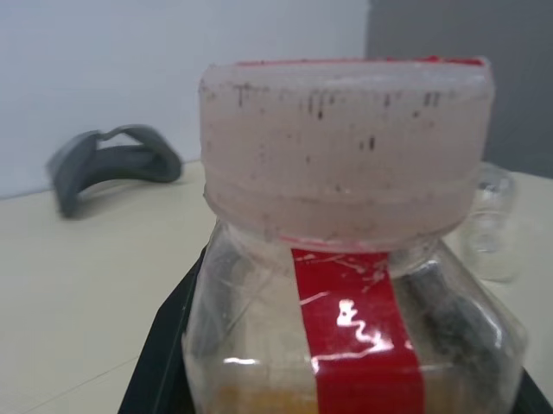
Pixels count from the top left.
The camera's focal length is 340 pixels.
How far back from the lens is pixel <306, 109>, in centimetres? About 6.0 centimetres.
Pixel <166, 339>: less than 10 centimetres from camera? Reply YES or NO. YES.
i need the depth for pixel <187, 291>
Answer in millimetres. About 71 millimetres.
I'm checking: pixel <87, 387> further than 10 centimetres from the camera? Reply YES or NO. YES.
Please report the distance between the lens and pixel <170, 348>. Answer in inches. About 2.4 inches.
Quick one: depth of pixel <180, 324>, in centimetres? About 6.6 centimetres.
